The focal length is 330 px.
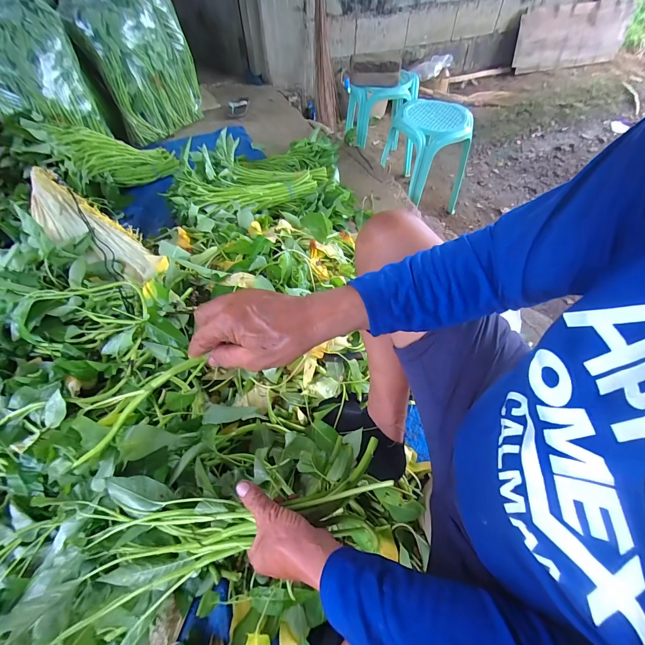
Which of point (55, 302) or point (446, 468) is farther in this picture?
point (55, 302)

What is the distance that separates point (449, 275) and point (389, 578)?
1.026ft

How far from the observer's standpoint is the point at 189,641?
22.30 inches

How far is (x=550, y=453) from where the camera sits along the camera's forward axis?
0.870 feet

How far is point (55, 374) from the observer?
2.115 feet

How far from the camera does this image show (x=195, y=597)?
0.567 meters

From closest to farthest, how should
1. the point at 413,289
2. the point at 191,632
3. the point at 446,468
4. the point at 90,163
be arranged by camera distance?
the point at 413,289
the point at 446,468
the point at 191,632
the point at 90,163

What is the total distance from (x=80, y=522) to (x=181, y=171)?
962 mm

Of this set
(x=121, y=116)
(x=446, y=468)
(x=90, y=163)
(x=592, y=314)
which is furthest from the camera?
(x=121, y=116)

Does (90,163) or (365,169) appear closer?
(90,163)

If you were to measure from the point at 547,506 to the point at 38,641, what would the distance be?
0.644 m

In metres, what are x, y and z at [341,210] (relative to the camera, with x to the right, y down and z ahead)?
(0.069, -0.407, 1.186)

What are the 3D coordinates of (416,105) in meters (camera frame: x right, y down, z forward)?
(0.424, -0.983, 1.476)

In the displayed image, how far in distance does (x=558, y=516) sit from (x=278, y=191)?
3.750 ft

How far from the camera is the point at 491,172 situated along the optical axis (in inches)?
84.90

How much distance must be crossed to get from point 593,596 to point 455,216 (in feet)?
5.843

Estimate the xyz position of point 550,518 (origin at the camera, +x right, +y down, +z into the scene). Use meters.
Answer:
(0.175, 0.151, 0.251)

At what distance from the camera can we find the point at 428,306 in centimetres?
35.9

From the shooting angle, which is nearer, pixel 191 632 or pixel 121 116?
pixel 191 632

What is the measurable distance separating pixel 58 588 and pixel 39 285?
65.7cm

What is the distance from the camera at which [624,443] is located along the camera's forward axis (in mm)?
218

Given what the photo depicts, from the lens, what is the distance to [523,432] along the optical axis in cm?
29.1

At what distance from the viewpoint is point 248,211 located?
3.303 feet
